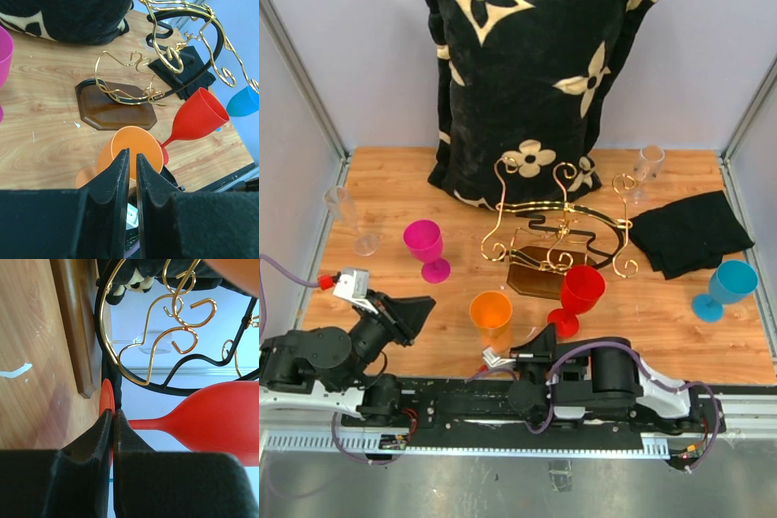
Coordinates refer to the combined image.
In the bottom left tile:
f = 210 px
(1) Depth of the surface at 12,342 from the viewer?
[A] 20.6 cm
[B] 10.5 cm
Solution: B
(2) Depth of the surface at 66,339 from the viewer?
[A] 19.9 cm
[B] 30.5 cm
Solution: A
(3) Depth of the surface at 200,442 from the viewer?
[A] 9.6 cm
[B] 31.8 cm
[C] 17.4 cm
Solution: C
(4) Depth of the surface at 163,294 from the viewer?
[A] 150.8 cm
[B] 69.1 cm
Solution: B
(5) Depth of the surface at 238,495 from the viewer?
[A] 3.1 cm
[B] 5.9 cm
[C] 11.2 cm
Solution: A
